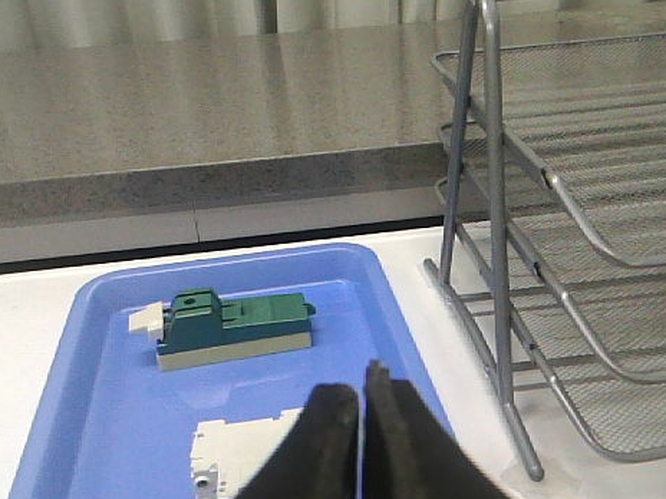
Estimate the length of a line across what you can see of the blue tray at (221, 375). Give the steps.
Actual span ≈ 28.8 cm
Opposite edges: (19, 469), (392, 296)
Span in the image = √((392 - 19)² + (469 - 296)²) = 411 px
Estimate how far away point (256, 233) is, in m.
0.728
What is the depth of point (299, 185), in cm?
70.2
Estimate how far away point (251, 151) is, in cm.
69.8
